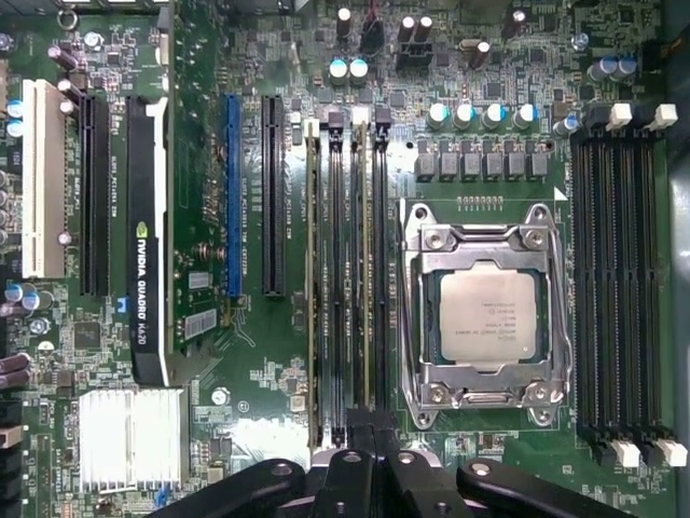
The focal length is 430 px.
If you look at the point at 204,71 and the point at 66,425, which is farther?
the point at 66,425

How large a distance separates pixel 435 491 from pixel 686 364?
6.73 inches

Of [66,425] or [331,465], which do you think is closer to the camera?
[331,465]

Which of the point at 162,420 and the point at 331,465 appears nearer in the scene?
the point at 331,465

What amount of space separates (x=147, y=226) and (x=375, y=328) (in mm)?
108

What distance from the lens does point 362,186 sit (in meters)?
0.194

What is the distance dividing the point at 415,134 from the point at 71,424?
0.682 ft

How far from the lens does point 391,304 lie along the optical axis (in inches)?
7.74

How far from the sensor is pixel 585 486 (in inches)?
7.75

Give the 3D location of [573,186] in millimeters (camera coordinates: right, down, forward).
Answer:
(108, -37, 200)

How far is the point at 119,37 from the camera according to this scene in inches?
7.81

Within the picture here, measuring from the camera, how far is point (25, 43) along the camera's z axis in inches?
7.75

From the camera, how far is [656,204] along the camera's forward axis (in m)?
0.196

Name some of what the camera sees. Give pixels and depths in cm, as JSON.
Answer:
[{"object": "CPU", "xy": [488, 316], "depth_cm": 19.1}]

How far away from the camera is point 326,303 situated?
0.195 metres

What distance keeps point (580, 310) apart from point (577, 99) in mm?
100

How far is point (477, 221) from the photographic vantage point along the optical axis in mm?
199

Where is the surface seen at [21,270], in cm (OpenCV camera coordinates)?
(-14.5, 0.2, 19.1)
